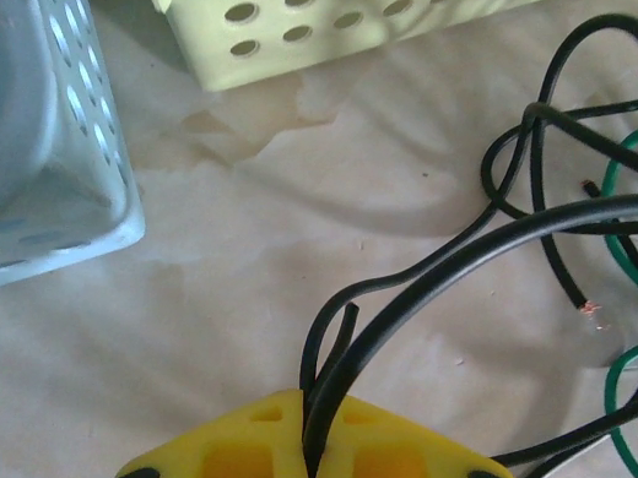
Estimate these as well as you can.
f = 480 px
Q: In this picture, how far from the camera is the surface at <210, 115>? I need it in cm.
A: About 14.8 cm.
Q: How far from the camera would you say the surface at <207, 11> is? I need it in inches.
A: About 4.2 in.
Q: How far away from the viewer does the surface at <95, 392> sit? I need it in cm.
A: About 13.0 cm.
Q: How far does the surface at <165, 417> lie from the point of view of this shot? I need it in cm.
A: About 13.0 cm.
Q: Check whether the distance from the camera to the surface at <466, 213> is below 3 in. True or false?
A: False.
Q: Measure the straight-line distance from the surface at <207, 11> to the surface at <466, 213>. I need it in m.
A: About 0.092 m.
